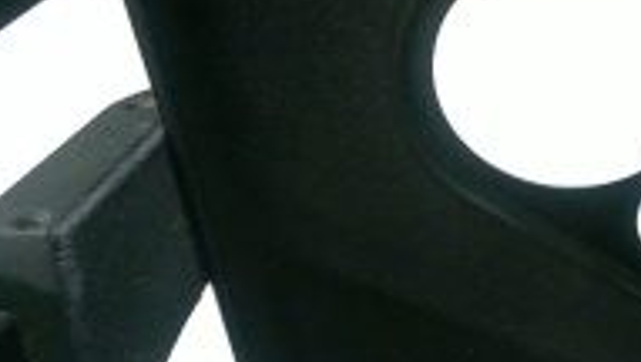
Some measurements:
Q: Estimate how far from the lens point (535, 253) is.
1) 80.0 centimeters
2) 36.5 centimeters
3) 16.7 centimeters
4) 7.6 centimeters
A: 4
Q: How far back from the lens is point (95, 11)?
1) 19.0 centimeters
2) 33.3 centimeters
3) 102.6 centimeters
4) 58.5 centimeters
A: 4
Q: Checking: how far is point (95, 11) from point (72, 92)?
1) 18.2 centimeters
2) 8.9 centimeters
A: 2
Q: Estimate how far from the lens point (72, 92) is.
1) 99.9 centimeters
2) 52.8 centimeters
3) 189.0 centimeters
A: 2
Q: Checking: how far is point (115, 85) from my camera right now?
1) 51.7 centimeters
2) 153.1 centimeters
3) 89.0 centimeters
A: 1
